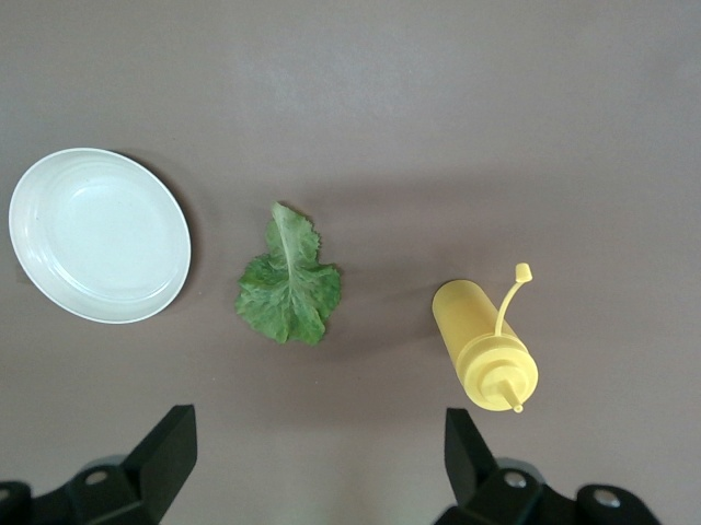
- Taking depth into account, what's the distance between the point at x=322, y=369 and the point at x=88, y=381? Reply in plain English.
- The distance from the point at x=322, y=369 to the point at x=88, y=381 is 12.1 in.
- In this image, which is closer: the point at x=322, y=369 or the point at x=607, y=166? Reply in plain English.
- Looking at the point at x=322, y=369 and the point at x=607, y=166, the camera sits closer to the point at x=607, y=166.
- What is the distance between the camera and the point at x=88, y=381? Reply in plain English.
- The distance from the camera to the point at x=88, y=381 is 21.5 in.
